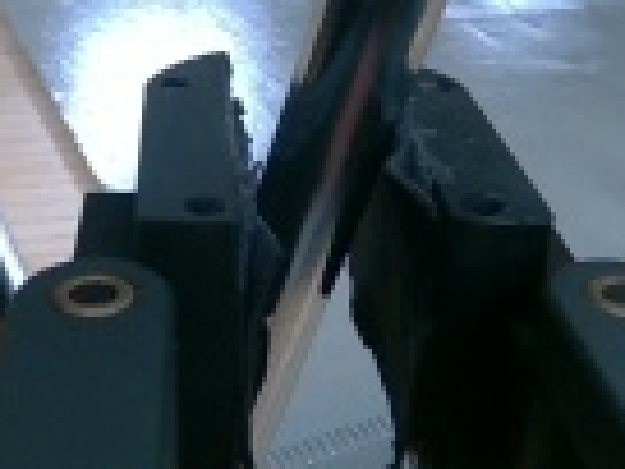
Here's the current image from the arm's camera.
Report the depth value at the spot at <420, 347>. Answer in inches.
Maybe 3.4 inches.

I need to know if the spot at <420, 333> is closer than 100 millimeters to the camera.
yes

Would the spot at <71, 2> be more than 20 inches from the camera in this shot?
no

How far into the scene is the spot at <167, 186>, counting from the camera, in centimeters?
The spot at <167, 186> sits about 8.3 centimeters away.

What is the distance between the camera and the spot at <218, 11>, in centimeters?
Somewhere near 28.4 centimeters.

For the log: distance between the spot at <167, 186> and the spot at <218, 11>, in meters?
My estimate is 0.210 meters.

